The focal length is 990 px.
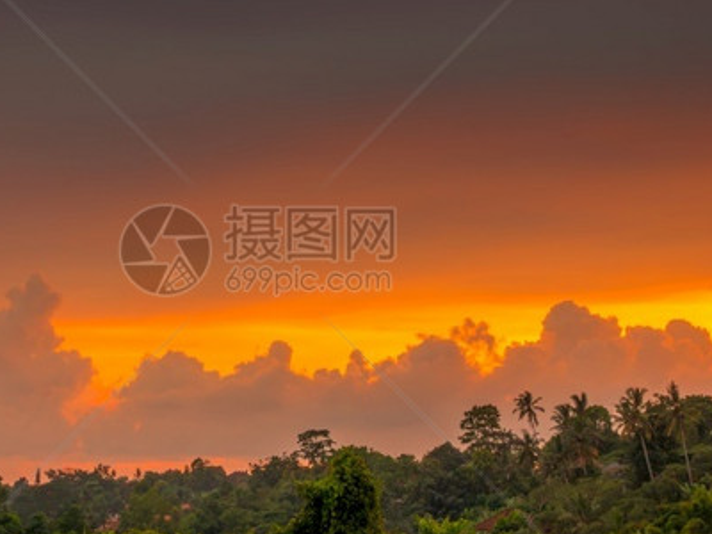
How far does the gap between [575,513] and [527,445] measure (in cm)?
2379

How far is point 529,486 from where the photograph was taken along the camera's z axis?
2794 inches

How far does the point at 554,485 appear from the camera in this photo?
65.5m

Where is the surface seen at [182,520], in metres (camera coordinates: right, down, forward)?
(-8.12, 11.85, 45.52)

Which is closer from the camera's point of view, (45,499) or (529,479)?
(45,499)

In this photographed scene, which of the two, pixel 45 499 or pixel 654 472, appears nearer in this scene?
pixel 45 499

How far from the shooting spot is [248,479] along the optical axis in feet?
230

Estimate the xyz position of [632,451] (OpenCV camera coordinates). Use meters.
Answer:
(19.43, 13.15, 72.70)

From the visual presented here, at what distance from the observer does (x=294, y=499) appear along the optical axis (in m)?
48.9

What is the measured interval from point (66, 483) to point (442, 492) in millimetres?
26279

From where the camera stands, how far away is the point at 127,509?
2030 inches

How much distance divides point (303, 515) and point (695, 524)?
27.4 meters

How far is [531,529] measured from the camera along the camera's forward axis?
56.1m

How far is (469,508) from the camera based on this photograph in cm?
6713

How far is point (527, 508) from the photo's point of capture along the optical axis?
63833 mm

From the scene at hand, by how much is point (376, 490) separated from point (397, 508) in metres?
45.4

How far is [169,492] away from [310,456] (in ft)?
40.5

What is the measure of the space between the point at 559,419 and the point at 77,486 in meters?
37.6

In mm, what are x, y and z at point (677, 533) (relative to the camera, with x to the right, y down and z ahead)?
(13660, 11478, 44232)

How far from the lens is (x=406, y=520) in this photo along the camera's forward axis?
63078 millimetres
